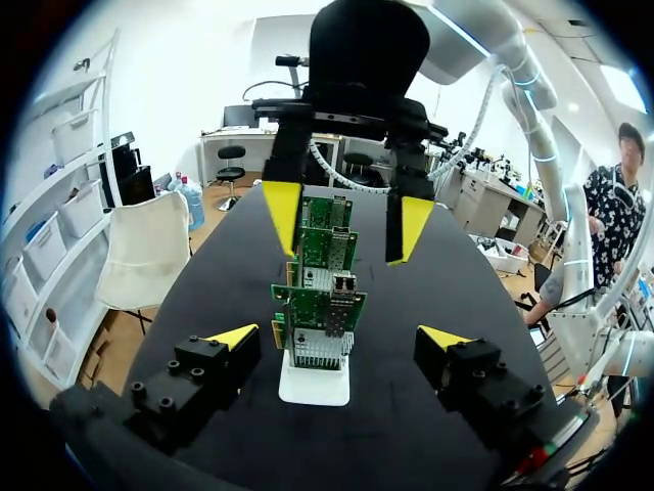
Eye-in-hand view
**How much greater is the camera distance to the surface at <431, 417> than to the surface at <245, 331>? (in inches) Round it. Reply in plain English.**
Along the optical axis, the surface at <431, 417> is offset behind the surface at <245, 331> by 4 in.

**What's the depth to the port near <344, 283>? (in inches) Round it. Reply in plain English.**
The camera sees the port near <344, 283> at a depth of 5 in.

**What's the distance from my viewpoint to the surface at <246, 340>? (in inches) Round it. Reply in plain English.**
The camera sees the surface at <246, 340> at a depth of 3 in.

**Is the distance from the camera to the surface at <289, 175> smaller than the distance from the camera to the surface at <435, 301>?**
yes

